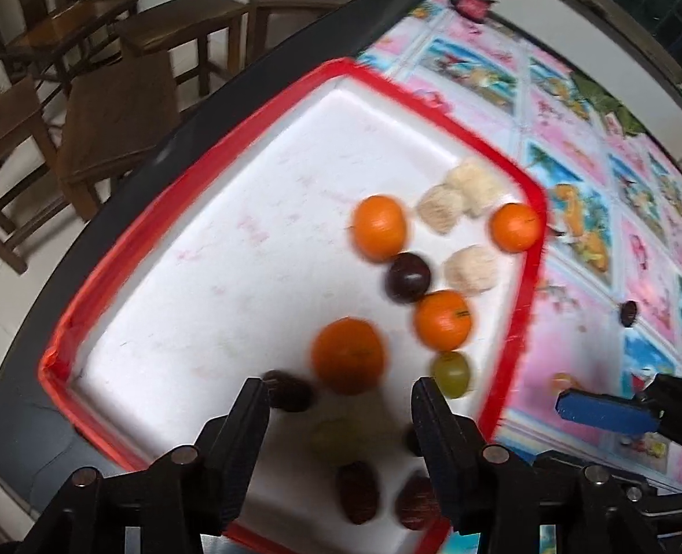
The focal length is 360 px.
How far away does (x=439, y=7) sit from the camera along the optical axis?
0.458 metres

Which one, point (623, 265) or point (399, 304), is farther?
point (623, 265)

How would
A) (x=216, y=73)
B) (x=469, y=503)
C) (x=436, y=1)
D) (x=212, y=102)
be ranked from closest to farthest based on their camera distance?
(x=469, y=503), (x=212, y=102), (x=436, y=1), (x=216, y=73)

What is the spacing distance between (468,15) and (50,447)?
0.726 m

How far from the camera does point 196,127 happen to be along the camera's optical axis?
0.762 feet

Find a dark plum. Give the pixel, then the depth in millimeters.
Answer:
[408,277], 187 millimeters

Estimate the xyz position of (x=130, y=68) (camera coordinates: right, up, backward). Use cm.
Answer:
(-49.2, 50.1, -62.7)

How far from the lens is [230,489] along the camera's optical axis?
0.230 ft

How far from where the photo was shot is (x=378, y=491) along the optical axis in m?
0.145

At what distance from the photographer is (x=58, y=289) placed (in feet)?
0.535

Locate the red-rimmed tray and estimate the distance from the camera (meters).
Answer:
(68, 314), 0.127 meters

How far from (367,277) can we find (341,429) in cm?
8.9

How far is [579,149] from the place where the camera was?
35.8 cm

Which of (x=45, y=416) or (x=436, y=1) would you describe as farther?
(x=436, y=1)

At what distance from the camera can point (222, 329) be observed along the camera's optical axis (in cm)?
17.2

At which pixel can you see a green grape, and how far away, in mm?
[338,439], 147 mm

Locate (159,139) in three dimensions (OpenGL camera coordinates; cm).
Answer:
(-32.9, 25.4, -55.7)

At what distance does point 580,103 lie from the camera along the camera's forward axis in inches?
17.19

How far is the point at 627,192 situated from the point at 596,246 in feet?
0.573

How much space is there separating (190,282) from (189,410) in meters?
0.066

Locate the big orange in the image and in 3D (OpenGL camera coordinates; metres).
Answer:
(349,356), at (0.004, -0.034, -0.152)
